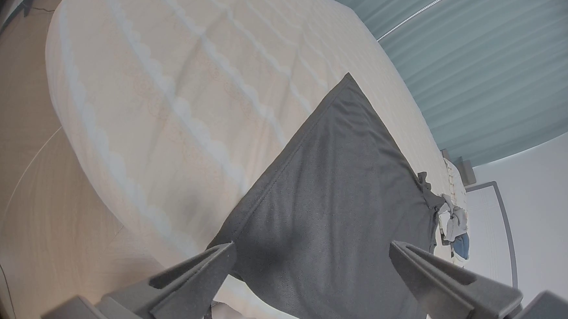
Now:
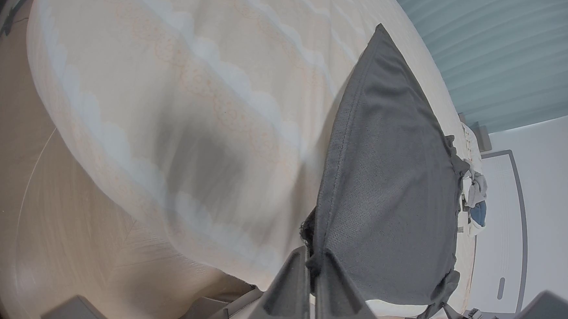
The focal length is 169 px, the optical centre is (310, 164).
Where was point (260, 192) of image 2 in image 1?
[207, 212]
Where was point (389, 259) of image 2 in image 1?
[331, 286]
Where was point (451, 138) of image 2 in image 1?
[424, 174]
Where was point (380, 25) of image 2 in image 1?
[348, 74]
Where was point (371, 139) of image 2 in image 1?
[314, 178]
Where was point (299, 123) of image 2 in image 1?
[244, 164]
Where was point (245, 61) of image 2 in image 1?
[209, 118]
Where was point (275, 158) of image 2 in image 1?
[221, 190]
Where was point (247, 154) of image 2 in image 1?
[201, 185]
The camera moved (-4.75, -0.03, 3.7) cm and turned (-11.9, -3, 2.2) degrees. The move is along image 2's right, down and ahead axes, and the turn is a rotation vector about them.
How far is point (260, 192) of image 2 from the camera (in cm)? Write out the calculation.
In image 1: (207, 212)
Lens distortion: too large to triangulate
Estimated depth ≈ 9.5 cm
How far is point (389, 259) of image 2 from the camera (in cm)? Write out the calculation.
In image 1: (331, 286)
Lens distortion: too large to triangulate
Estimated depth ≈ 15.9 cm
